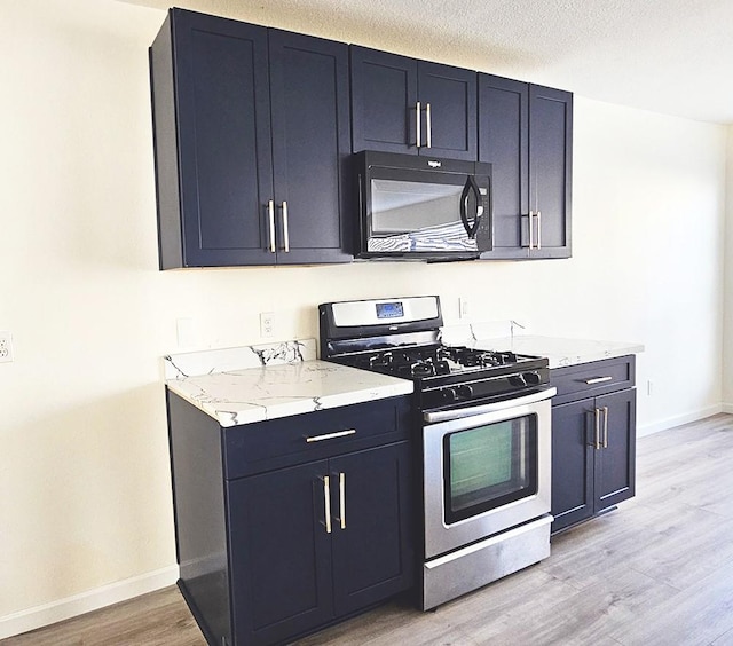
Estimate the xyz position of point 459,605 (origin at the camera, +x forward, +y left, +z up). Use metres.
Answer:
(2.40, -0.38, -1.14)

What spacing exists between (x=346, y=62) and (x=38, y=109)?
1204 millimetres

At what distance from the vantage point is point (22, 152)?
221 centimetres

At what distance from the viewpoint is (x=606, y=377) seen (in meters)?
3.04

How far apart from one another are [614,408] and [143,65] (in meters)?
2.72

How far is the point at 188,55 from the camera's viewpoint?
213cm

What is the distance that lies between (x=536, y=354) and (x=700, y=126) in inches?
123

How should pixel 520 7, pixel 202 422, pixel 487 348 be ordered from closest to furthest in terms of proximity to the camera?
pixel 202 422, pixel 520 7, pixel 487 348

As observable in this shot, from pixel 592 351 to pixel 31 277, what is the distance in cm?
255

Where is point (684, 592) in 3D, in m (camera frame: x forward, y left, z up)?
(2.44, -1.30, -1.11)

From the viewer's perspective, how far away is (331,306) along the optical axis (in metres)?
2.82

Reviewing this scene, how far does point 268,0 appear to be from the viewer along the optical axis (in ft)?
7.77

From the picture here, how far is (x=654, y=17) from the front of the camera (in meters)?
2.65

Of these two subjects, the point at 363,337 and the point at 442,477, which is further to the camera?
the point at 363,337

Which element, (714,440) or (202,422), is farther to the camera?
(714,440)

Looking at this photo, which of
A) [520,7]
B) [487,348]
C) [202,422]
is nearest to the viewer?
[202,422]

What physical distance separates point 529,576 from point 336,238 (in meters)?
1.69

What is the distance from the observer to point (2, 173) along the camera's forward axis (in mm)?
2178

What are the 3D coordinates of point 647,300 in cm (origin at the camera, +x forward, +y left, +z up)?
(451, -213, 17)

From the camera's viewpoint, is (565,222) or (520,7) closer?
(520,7)

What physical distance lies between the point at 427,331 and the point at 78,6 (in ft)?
6.91

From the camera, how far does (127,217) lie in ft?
7.95

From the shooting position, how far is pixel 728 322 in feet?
17.0
